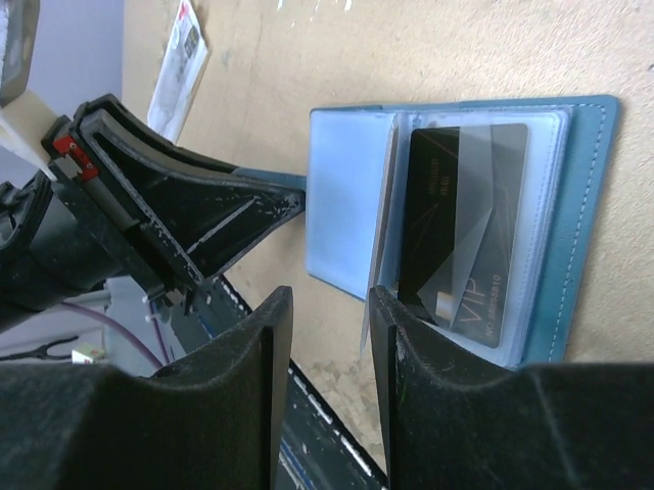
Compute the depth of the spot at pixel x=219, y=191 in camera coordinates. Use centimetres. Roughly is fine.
approx. 22 cm
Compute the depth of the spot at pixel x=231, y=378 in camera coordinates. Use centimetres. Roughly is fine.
approx. 6 cm
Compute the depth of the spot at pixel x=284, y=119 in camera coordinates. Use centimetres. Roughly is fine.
approx. 27 cm
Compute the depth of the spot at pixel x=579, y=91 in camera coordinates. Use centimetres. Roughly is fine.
approx. 14 cm
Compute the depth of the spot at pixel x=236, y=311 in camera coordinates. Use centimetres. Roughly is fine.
approx. 35 cm
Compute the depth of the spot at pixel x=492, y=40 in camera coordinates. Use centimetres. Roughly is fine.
approx. 16 cm
